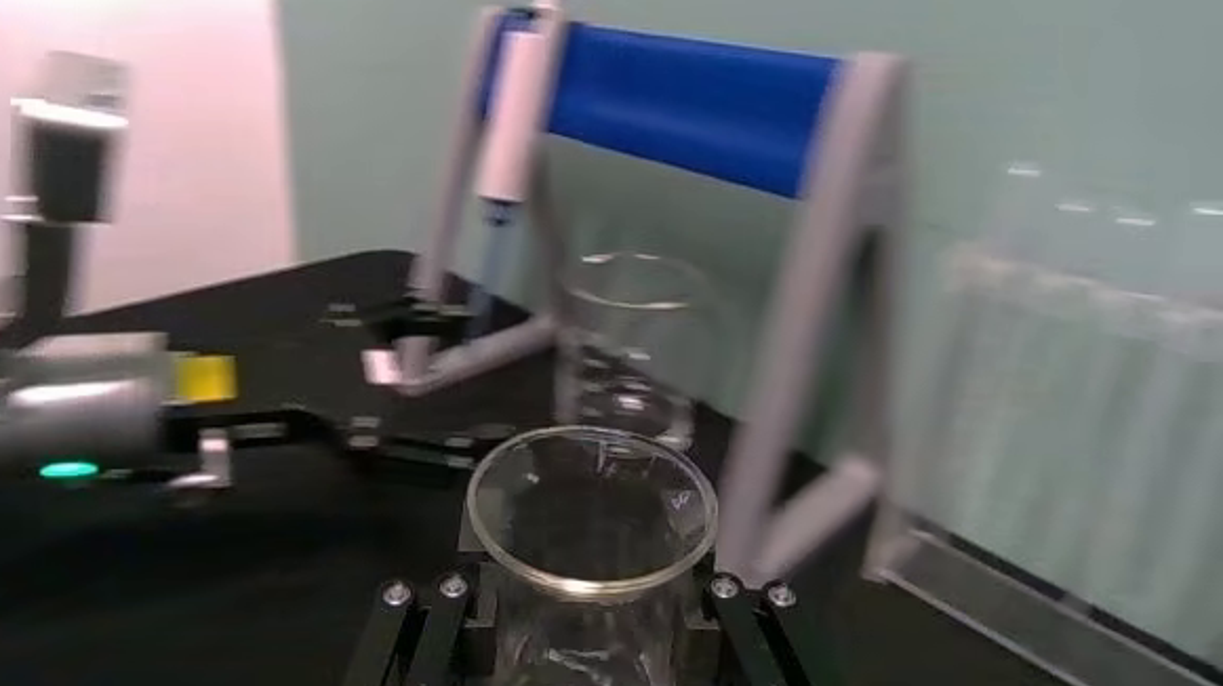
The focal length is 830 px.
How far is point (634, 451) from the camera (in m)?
0.171
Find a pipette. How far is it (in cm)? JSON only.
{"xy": [529, 66], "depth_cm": 49.6}
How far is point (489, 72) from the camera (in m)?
0.533
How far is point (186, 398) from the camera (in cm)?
34.0
